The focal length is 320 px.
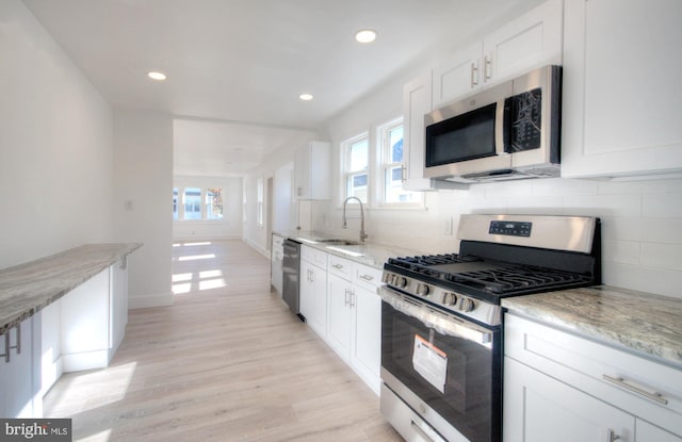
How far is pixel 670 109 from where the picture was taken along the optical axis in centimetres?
107

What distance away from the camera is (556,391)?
41.1 inches

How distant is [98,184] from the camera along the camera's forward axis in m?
3.42

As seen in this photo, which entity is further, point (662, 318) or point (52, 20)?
point (52, 20)

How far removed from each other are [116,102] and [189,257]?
501cm

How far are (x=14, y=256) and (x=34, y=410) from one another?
0.89 meters

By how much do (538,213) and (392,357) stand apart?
45.0 inches

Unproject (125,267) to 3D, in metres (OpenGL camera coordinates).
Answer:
(-2.01, -0.44, -2.98)

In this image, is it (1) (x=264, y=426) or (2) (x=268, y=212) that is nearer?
(1) (x=264, y=426)

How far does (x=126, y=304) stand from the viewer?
10.3 ft

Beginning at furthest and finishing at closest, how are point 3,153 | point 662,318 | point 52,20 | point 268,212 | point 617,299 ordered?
point 268,212 → point 52,20 → point 3,153 → point 617,299 → point 662,318

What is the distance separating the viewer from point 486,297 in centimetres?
124

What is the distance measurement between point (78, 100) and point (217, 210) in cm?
1009

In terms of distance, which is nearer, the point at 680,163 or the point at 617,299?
the point at 680,163

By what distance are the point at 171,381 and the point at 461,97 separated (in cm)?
277

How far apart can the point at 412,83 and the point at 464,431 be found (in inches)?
82.2

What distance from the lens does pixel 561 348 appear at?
104 centimetres

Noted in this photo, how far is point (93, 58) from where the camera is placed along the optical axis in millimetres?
2648

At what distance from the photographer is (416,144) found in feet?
7.36

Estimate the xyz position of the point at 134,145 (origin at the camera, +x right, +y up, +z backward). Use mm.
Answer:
(-2607, 957, -4031)

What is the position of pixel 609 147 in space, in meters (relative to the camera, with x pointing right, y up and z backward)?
(1.03, 0.28, -1.22)

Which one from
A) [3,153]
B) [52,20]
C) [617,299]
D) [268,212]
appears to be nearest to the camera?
[617,299]

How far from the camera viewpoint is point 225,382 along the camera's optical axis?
232 centimetres
